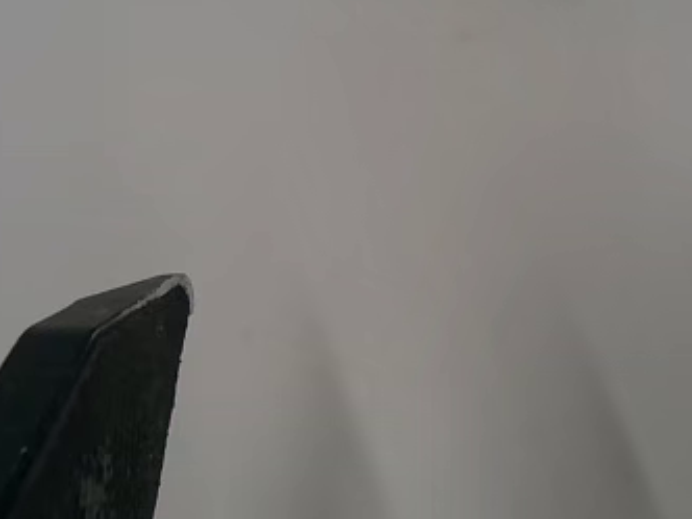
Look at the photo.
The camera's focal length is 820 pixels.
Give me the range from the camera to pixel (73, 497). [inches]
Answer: around 2.7 inches
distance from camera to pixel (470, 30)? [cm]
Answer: around 17.0 centimetres
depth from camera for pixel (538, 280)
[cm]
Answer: around 14.3 centimetres
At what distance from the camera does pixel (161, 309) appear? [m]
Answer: around 0.094 metres
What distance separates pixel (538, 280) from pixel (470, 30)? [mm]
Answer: around 59 millimetres
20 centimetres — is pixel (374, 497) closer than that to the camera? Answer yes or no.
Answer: yes
